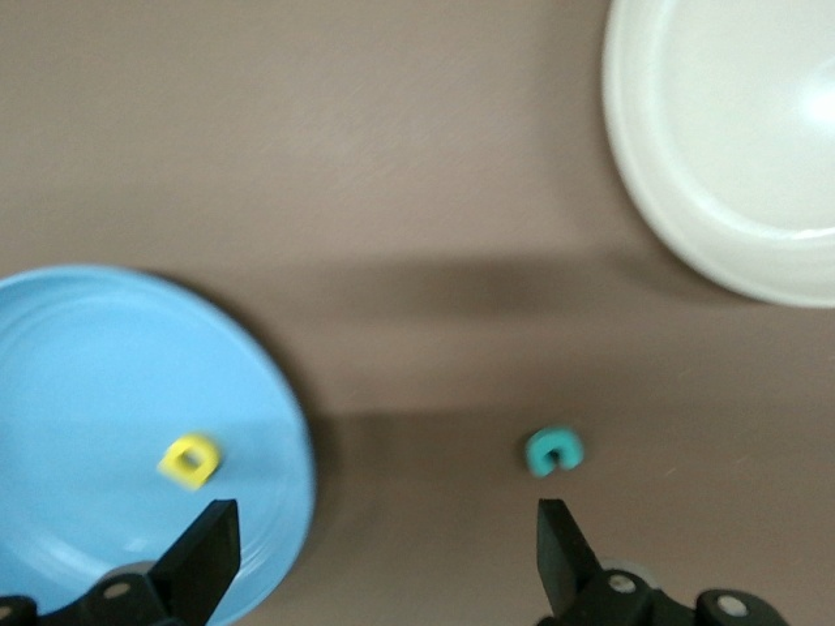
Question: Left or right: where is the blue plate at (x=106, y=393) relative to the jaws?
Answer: Left!

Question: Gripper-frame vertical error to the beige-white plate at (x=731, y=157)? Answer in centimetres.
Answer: It's 12.7 centimetres up in the gripper's frame.

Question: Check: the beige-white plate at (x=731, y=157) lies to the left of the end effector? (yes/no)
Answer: No

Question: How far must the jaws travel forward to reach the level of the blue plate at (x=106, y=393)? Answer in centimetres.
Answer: Around 9.0 centimetres forward.

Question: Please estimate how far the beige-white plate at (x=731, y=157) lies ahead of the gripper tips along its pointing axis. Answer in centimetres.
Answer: Approx. 6.3 centimetres.

